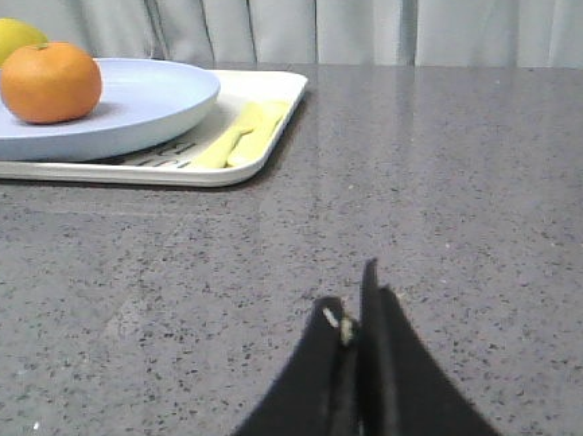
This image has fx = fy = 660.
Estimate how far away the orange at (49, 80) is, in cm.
49.9
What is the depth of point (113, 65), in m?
0.62
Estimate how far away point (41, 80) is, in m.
0.49
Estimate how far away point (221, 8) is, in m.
0.75
